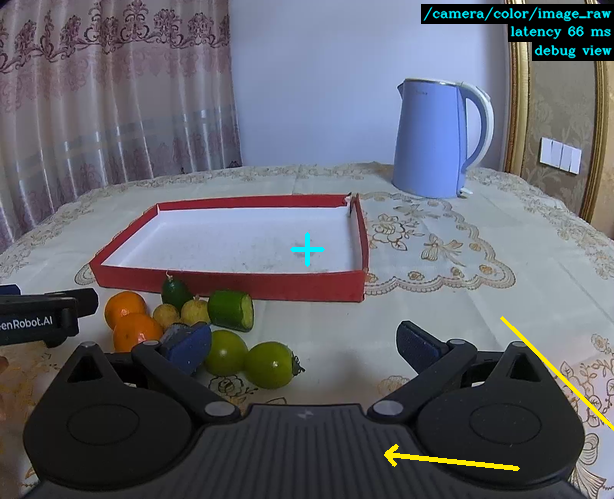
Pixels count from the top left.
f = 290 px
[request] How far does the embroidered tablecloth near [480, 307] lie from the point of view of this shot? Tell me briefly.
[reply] About 24.4 cm from the camera.
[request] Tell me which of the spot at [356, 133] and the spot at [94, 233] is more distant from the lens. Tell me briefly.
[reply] The spot at [356, 133] is more distant.
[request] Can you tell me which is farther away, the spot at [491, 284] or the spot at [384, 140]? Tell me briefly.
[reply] The spot at [384, 140].
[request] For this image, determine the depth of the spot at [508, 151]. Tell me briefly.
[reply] It's roughly 74.7 cm from the lens.
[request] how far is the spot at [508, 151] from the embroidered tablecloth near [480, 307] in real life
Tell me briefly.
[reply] I get 82.6 cm.
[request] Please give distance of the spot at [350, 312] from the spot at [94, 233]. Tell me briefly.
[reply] 48.0 cm
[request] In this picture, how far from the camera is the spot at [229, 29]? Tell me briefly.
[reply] It's roughly 105.5 cm from the lens.
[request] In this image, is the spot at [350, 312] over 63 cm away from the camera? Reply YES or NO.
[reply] NO
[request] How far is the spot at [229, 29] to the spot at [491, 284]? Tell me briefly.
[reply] roughly 151.1 cm
